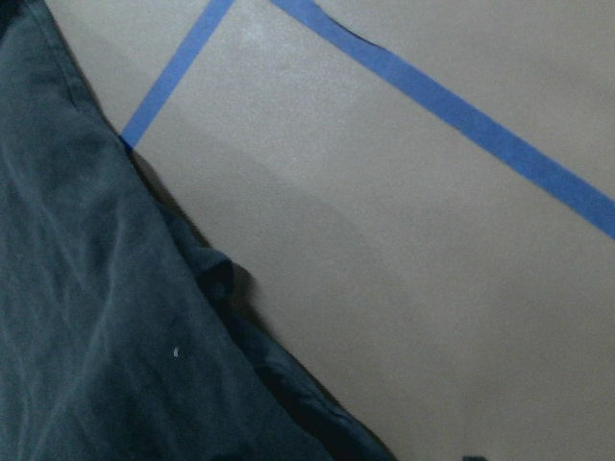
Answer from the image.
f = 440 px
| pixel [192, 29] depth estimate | 19.3 cm |
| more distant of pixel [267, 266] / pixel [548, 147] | pixel [267, 266] |
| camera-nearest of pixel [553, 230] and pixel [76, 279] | pixel [553, 230] |
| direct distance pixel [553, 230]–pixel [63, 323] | 18.3 cm |
